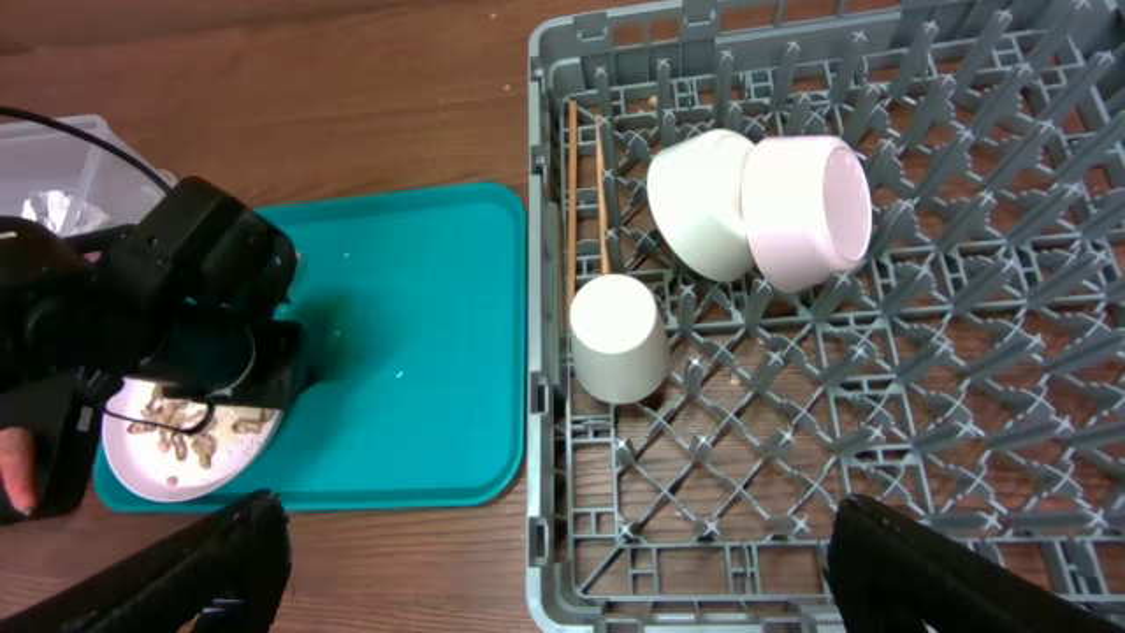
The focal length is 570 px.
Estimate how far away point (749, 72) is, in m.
0.540
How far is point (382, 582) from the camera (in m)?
0.460
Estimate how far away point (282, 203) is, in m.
0.621
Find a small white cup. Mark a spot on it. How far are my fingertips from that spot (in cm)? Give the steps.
Where the fingertips would meet: at (556, 523), depth ≈ 9.5 cm
Small white cup: at (619, 341), depth ≈ 36.1 cm
Ahead = object depth - fingertip depth = 36.1 - 9.5 = 26.6 cm
Right of the fingertips ≈ 3.9 cm
Down from the fingertips ≈ -1.7 cm
Straight-line distance = √(ahead² + right² + down²) = √(26.6² + 3.9² + (-1.7)²) = 26.9 cm
